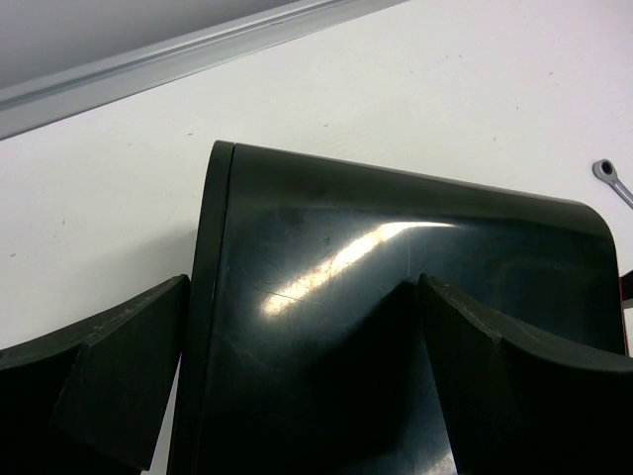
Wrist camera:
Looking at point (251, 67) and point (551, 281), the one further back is point (251, 67).
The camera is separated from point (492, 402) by 0.09 m.
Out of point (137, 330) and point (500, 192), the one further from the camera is point (500, 192).
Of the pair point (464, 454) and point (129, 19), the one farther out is point (129, 19).
